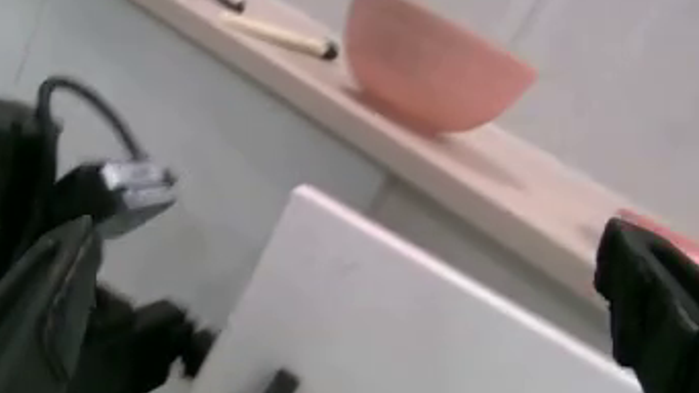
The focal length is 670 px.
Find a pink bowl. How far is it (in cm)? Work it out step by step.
Location: (439, 80)
Edge pixels: (346, 31), (502, 112)
Span in the image = √((502 - 346)² + (112 - 31)²) = 176 px
Actual span ≈ 11.8 cm
Depth = focal length × actual span / span in the image = 670 × 11.8 / 176 = 44.9 cm
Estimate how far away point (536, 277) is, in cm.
34.9
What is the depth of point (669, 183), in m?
0.838
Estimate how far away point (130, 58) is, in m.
0.529
